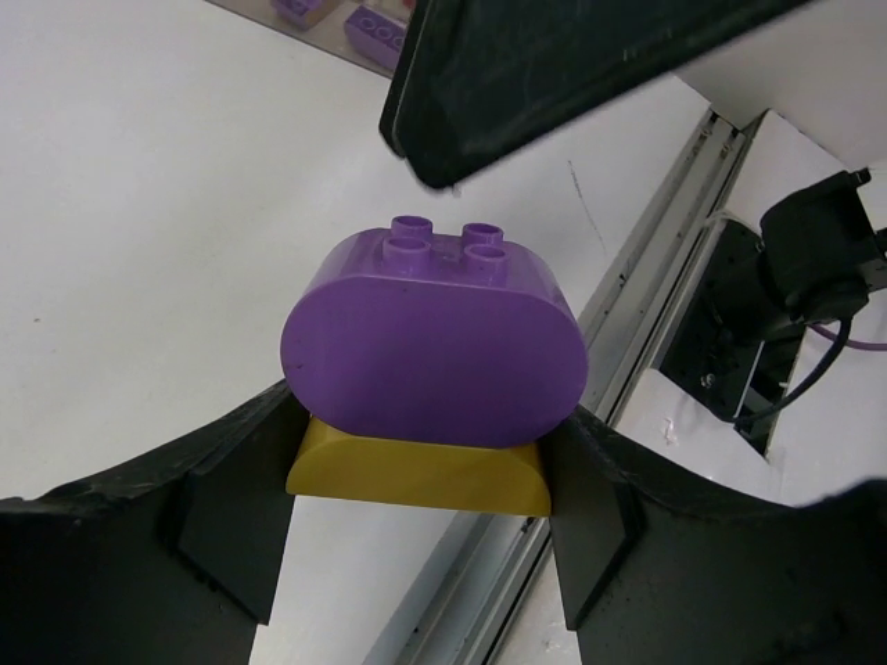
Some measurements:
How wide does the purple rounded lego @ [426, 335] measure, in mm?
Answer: 58
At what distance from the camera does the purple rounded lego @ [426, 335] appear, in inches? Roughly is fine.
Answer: 4
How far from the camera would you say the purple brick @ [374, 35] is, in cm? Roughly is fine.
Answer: 47
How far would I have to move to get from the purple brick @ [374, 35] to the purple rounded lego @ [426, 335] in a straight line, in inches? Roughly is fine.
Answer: 18
